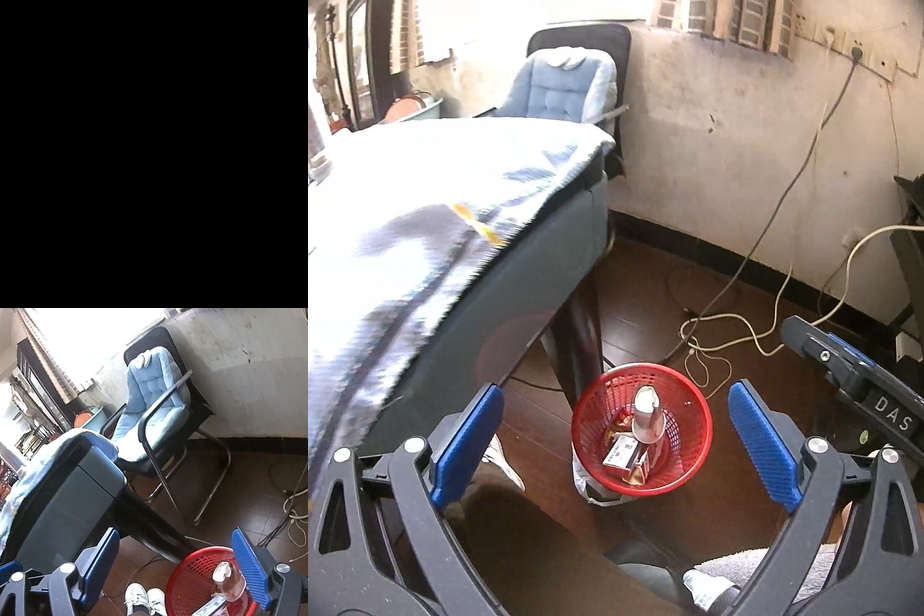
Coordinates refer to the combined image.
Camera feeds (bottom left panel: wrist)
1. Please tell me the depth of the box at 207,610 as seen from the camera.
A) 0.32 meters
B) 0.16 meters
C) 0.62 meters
A
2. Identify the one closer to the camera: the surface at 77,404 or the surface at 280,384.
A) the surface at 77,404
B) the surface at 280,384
B
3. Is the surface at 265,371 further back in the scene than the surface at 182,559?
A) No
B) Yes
B
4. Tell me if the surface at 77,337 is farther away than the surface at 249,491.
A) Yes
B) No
A
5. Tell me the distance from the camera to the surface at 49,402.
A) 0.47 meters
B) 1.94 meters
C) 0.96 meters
B
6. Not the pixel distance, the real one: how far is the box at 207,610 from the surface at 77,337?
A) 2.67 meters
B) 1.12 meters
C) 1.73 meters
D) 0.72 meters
C
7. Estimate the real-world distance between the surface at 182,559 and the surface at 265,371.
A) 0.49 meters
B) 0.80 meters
B
